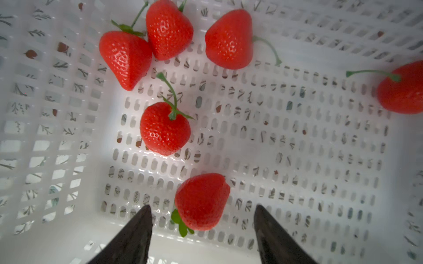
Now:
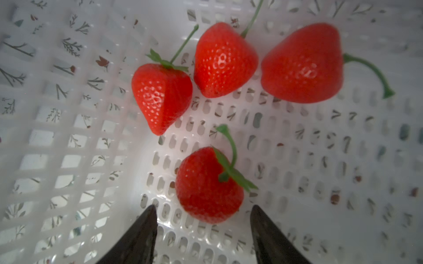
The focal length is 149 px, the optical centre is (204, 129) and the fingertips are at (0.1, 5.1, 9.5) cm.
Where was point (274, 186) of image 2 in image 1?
[215, 132]
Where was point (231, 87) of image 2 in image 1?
[174, 50]
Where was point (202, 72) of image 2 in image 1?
[151, 36]
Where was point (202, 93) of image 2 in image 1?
[155, 56]
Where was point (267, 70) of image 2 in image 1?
[207, 43]
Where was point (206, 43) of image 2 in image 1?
[153, 12]
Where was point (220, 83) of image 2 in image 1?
[165, 45]
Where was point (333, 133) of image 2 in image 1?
[252, 92]
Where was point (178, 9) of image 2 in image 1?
out of view
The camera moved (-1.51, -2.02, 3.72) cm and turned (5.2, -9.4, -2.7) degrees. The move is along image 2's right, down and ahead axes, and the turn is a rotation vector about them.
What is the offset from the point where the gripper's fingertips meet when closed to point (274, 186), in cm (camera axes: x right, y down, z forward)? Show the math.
Same point in image 1: (215, 132)
Lens distortion: small
Corrected for the turn = (215, 132) rotated by (-5.2, 9.4, 2.7) degrees = (240, 147)
Parallax in y = 147 - 186 = -39 px
Pixels from centre = 147 - 129 = 18 px
Depth = (focal length * move down - pixels from centre * move ahead) / parallax = (149 * (-2.02) - 18 * 3.72) / (-39) = (-300.98 - 66.96) / (-39) = -367.94 / (-39) = 9.4 cm
Right of the camera ~ 4.5 cm
Down from the camera ~ 3.4 cm
From the fingertips = (right, down, depth) - fingertips = (4.5, 3.4, 9.4) - (0.1, 5.1, 9.5) = (4.4, -1.7, -0.1) cm
Would closing now pinch that exact spot? maybe
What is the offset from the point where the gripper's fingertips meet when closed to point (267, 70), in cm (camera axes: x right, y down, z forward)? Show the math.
Same point in image 1: (207, 43)
Lens distortion: small
Corrected for the turn = (207, 43) rotated by (-5.2, 9.4, 2.7) degrees = (235, 60)
Parallax in x = 235 - 267 = -32 px
Pixels from centre = 235 - 204 = 31 px
Depth = (focal length * move right - pixels from centre * move ahead) / parallax = (149 * (-1.51) - 31 * 3.72) / (-32) = (-224.99 - 115.32) / (-32) = -340.31 / (-32) = 10.6 cm
Right of the camera ~ 4.5 cm
Down from the camera ~ -3.9 cm
From the fingertips = (right, down, depth) - fingertips = (4.5, -3.9, 10.6) - (0.1, 5.1, 9.5) = (4.4, -9.0, 1.1) cm
Would closing now pinch that exact spot? no
